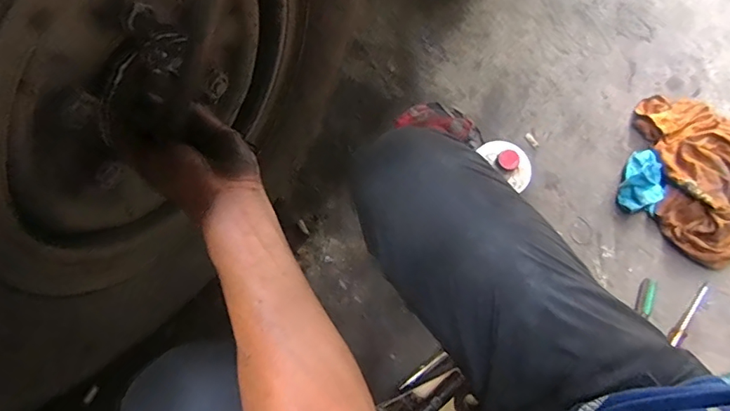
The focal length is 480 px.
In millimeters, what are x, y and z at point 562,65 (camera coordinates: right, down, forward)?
(381, -270, 954)

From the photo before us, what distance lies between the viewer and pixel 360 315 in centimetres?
80.7

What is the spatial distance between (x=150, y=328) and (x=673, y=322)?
2.614 feet

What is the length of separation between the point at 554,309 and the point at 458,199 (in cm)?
12.9

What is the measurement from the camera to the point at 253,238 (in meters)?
0.374

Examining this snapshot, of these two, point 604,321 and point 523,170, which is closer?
point 604,321

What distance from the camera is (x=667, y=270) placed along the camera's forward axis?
2.769 feet

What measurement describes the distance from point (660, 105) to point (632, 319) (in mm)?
590

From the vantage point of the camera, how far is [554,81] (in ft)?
3.102

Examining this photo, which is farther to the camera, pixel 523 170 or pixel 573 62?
pixel 573 62

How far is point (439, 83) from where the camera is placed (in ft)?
3.065

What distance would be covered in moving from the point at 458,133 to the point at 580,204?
25.0 cm

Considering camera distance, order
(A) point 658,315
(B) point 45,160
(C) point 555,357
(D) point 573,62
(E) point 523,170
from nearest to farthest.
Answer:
1. (B) point 45,160
2. (C) point 555,357
3. (E) point 523,170
4. (A) point 658,315
5. (D) point 573,62

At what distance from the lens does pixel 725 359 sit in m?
0.811

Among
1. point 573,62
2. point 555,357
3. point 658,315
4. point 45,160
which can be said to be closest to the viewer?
point 45,160

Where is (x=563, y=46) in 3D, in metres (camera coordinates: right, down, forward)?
(0.386, -0.308, 0.959)

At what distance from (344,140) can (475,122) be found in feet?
0.834

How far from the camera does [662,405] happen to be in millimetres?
340

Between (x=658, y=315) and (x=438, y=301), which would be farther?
(x=658, y=315)

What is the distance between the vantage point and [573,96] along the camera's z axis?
3.052 feet

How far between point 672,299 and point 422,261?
1.922ft

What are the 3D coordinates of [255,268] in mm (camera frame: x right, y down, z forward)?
(-83, 48, 364)

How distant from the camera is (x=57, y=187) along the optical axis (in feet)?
1.370
